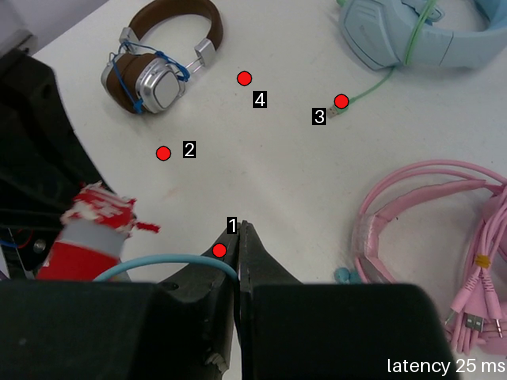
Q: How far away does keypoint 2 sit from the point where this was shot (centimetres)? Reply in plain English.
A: The camera sees keypoint 2 at a depth of 45.3 cm.
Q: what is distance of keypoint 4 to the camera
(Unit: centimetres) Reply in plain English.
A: Relative to the camera, keypoint 4 sits at a depth of 46.3 cm.
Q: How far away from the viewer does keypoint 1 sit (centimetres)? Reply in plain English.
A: Keypoint 1 sits 10.4 cm from the camera.
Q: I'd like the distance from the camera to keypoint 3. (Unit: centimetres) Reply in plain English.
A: From the viewpoint of this photo, keypoint 3 is 41.3 cm away.
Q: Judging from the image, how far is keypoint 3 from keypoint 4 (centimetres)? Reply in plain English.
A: In the real scene, keypoint 3 and keypoint 4 are separated by 14.9 cm, point to point.
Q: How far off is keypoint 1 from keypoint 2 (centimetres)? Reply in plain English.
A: The Euclidean distance from keypoint 2 to keypoint 1 measures 37.8 cm.
